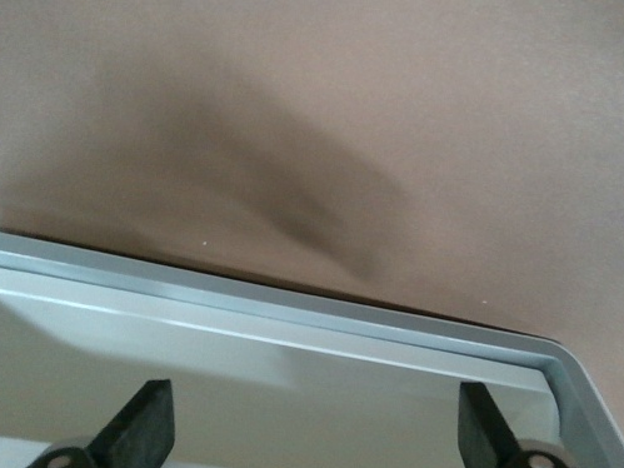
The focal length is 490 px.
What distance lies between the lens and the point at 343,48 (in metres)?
0.158

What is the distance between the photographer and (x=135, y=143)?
0.184 m

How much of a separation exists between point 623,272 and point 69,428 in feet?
0.850

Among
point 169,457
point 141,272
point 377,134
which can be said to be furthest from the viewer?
point 169,457

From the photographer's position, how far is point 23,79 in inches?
6.86

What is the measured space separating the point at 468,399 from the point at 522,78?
106mm

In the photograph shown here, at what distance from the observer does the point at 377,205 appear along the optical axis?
19.0 centimetres

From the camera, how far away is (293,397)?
215 mm

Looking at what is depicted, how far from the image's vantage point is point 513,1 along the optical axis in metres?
0.145

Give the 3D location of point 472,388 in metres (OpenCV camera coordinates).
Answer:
(0.048, 0.046, 0.142)

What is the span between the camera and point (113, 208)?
0.660 feet

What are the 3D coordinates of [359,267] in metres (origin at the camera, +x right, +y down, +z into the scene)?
(0.021, 0.014, 0.207)

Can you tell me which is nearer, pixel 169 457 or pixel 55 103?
pixel 55 103

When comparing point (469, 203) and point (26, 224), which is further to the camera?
point (26, 224)

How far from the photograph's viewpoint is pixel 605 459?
176 millimetres

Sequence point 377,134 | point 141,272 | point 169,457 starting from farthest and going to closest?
point 169,457 → point 141,272 → point 377,134

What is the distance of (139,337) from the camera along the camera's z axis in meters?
0.200

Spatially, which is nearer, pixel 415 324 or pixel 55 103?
pixel 55 103

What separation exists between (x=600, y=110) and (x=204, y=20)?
13.8 centimetres

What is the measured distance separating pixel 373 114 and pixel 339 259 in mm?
65

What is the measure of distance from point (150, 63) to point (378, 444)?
0.630 feet

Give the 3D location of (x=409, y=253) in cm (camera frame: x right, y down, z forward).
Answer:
(4.1, 0.8, 20.1)

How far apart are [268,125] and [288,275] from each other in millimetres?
69
